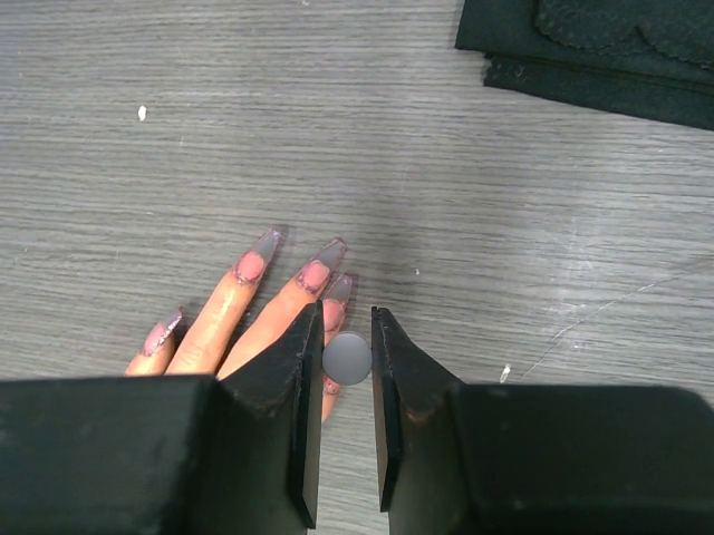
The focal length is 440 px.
> I'm wondering how far the spot at [26, 232] is from the nails at [264, 247]. (in millimetres) A rough figure will do.
127
> The nails at [264, 247] — depth in millimetres? A rough figure will do.
171
> depth from camera for the spot at [172, 254]
(in millimetres) A rough figure will do.
193
> So how far away from us is the spot at [624, 124] in this picture in millimetres? A rough figure will do.
151
> Of the spot at [653, 486] and the spot at [669, 276], which one is farther from the camera?
spot at [669, 276]
> Guess how far the spot at [26, 232] is from the lens. (in millimetres) A rough figure will do.
206
> please estimate depth for the spot at [557, 352]
(in millimetres) A rough figure will do.
169
> Work out how far the spot at [247, 157] is from the camera's viewpoint. (in millimetres) A rough figure will do.
179
